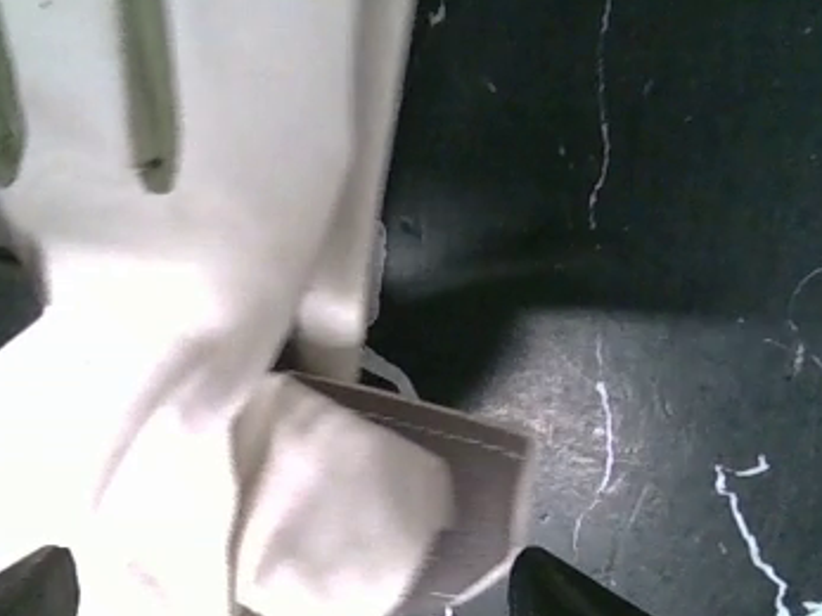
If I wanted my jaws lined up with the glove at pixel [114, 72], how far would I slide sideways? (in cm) 3 cm to the left
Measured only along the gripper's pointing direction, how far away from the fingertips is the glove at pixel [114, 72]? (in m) about 0.09 m
